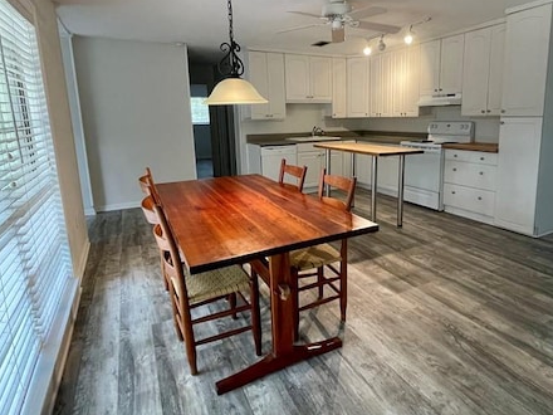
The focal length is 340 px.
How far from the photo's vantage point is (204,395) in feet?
5.94

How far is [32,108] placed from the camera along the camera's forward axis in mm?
2412

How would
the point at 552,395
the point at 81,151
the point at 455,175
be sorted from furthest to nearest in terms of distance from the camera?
the point at 81,151 > the point at 455,175 > the point at 552,395

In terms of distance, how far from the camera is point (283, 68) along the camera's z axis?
5395 millimetres

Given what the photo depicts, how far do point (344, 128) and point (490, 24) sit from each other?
3.32 metres

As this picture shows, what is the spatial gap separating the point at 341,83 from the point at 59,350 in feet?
17.6

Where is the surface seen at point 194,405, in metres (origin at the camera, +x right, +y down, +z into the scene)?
(-0.36, 0.91, 1.76)

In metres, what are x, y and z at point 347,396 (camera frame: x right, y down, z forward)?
(0.36, 0.90, 1.70)

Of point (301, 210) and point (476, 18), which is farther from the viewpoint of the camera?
point (476, 18)

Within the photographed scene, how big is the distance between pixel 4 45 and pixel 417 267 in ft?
10.4

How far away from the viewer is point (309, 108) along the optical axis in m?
6.17

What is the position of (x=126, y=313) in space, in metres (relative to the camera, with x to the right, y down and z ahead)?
(-0.99, 0.70, 2.57)

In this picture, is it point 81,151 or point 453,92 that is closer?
point 453,92

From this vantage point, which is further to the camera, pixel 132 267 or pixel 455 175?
pixel 455 175

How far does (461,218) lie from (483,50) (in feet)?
6.73

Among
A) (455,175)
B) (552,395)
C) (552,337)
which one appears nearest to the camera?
(552,395)

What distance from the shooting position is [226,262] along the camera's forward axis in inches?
56.9

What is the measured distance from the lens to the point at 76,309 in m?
2.62

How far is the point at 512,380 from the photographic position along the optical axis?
1.66m

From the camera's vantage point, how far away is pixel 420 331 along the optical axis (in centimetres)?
208

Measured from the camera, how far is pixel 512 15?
2969 mm

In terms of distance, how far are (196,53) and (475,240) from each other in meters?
5.15

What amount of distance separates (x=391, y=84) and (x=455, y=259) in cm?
324
